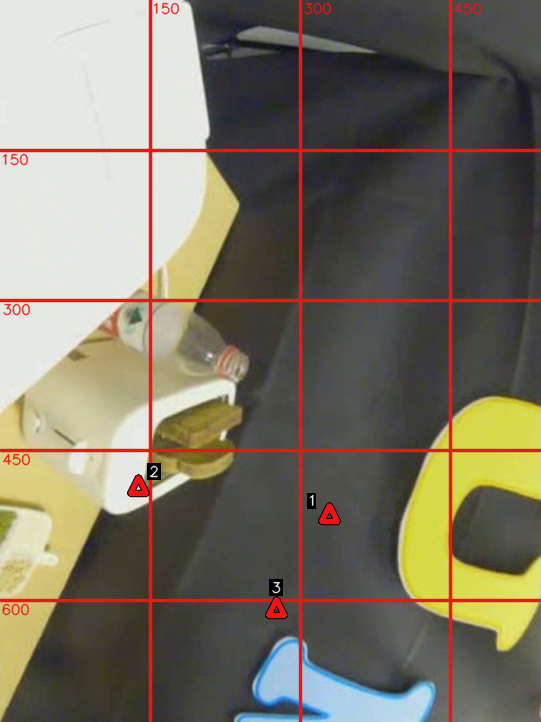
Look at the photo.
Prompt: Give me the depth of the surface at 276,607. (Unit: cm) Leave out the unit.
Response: 61.0

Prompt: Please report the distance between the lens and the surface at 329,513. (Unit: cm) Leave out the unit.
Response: 62.3

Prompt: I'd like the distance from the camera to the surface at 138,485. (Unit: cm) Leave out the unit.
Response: 47.7

